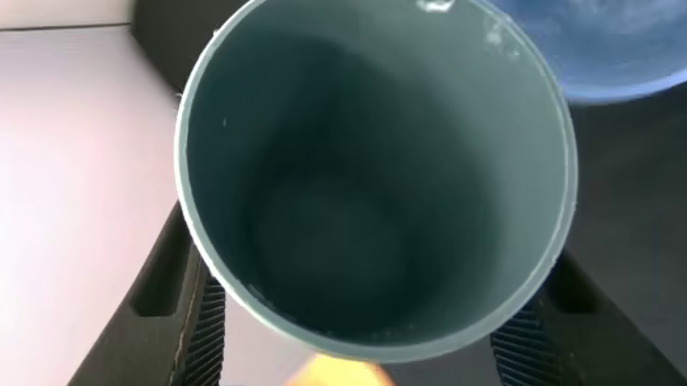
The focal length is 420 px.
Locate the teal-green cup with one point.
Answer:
(374, 168)

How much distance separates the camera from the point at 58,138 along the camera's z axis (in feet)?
1.097

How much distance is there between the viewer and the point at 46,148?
32.4 centimetres

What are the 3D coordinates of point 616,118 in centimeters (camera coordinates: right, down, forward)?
(13.2, -3.6, 21.7)

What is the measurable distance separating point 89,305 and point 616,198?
33.7 centimetres

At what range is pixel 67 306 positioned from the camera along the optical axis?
278mm

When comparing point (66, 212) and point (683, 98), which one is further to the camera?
point (66, 212)

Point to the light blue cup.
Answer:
[610, 30]

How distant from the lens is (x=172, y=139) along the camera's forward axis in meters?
0.398

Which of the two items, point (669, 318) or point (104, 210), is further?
point (104, 210)

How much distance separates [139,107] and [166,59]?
5.4 cm

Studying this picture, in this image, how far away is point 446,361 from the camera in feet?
1.047

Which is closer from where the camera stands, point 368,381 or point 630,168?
point 630,168

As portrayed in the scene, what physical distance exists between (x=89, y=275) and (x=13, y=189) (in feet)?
0.285

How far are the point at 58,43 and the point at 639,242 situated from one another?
474mm

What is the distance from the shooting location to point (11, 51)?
346mm

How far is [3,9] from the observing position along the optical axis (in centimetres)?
34.1

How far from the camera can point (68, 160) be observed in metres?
0.330

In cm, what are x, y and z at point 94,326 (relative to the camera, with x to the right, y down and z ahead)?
(-17.6, 9.5, 28.2)
